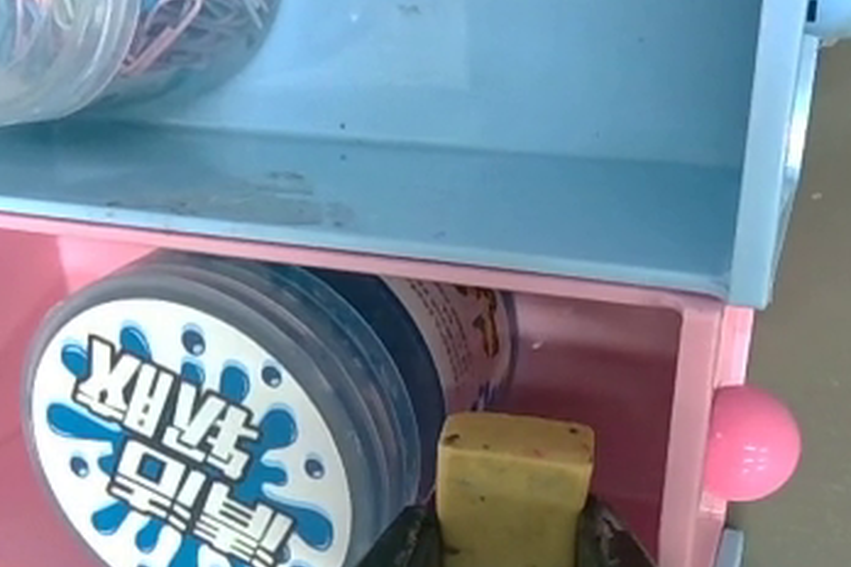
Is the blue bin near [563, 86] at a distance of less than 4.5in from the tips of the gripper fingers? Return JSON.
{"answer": true}
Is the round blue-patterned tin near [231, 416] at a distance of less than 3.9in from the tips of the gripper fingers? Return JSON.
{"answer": true}
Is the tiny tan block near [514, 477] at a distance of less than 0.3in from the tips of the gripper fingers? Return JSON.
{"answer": false}
